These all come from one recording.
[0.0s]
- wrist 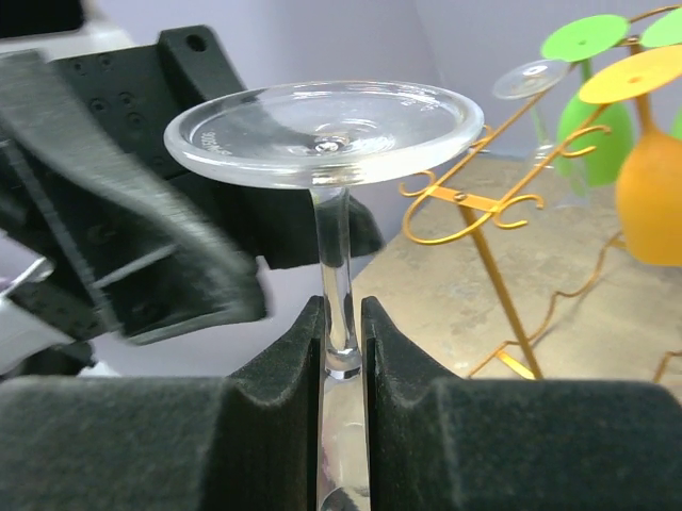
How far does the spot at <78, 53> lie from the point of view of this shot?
16.3 cm
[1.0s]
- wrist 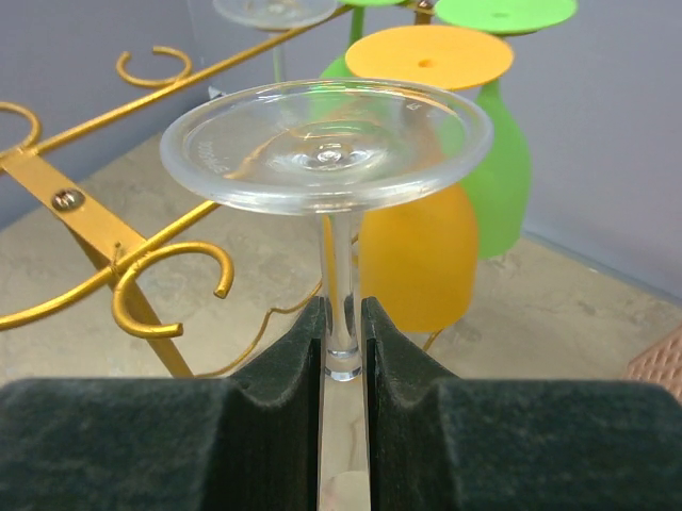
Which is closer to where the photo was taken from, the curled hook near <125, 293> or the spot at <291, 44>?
The curled hook near <125, 293>
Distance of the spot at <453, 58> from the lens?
18.8 cm
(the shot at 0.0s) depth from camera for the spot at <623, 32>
38.5 cm
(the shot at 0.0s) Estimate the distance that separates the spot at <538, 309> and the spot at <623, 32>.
36.7 cm
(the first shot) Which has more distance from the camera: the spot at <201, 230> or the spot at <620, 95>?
The spot at <620, 95>
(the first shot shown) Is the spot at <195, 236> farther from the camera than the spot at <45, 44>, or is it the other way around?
The spot at <45, 44>
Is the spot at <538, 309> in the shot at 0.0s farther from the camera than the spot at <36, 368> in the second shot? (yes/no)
Yes
